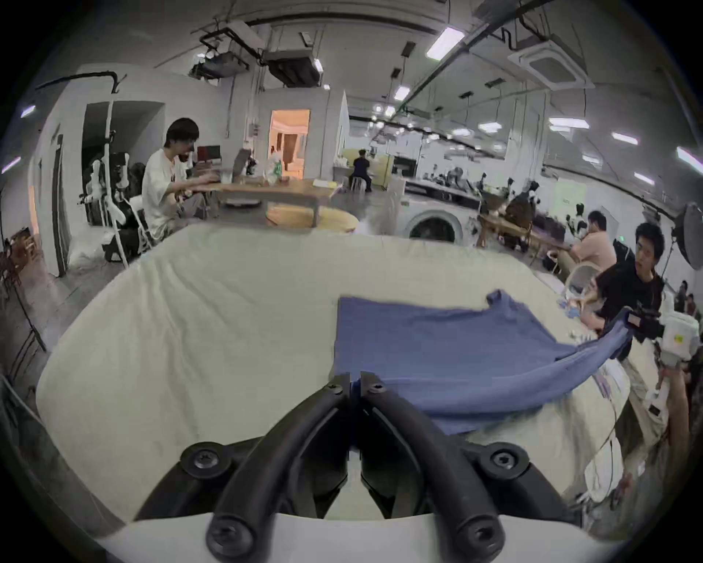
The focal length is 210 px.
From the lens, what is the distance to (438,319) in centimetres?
47.6

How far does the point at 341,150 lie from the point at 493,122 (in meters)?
5.545

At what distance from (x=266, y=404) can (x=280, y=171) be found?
1.100 meters

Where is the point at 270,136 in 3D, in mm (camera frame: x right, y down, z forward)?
(-2355, -4241, 4831)

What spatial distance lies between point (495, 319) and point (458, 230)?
1033 millimetres

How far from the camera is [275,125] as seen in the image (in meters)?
4.683

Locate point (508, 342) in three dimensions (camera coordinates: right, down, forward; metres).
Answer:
(0.407, 0.155, 0.428)

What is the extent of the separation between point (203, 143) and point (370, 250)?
5.454 m

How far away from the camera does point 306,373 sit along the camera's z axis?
1.067 ft

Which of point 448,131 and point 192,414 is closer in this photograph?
point 192,414

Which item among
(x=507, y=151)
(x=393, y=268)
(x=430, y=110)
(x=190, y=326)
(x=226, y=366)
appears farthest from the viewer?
(x=430, y=110)

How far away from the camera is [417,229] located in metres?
1.351

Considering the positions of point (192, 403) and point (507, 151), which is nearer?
point (192, 403)

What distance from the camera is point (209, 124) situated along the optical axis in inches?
130.87

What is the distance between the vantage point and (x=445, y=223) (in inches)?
51.85

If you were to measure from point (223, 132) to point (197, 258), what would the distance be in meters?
5.831

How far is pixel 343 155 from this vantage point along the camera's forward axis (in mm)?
6030

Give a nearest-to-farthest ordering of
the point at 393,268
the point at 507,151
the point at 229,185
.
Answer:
the point at 393,268 < the point at 229,185 < the point at 507,151

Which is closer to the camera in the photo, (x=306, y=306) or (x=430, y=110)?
(x=306, y=306)

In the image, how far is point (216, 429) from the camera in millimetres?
209

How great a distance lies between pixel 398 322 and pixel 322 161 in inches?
238.27

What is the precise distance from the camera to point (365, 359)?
1.195 feet

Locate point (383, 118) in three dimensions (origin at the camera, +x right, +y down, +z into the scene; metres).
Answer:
(1.146, -5.808, 5.908)
